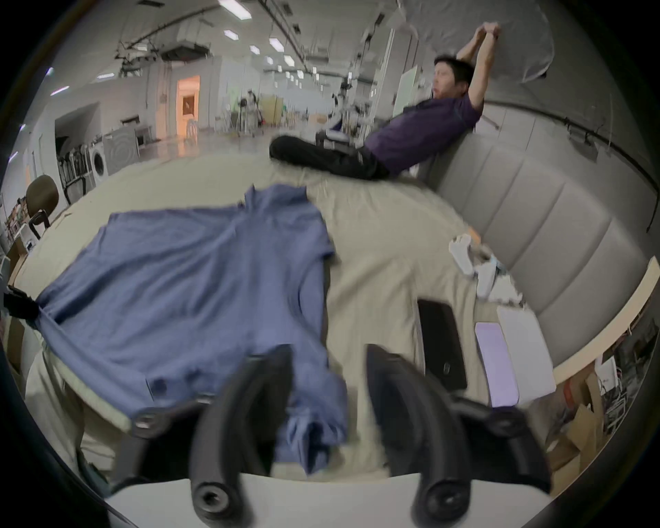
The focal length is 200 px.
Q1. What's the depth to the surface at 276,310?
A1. 25.1 cm

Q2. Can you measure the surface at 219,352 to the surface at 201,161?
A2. 94.7 cm

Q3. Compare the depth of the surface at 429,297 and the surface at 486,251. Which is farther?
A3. The surface at 486,251

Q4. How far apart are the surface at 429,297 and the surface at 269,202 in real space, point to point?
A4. 40.3 cm

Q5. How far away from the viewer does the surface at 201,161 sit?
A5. 73.0 cm

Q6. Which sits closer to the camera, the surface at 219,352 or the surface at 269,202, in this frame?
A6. The surface at 219,352

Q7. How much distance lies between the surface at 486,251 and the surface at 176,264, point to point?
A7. 78.1 cm

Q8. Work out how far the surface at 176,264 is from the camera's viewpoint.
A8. 27.4 cm

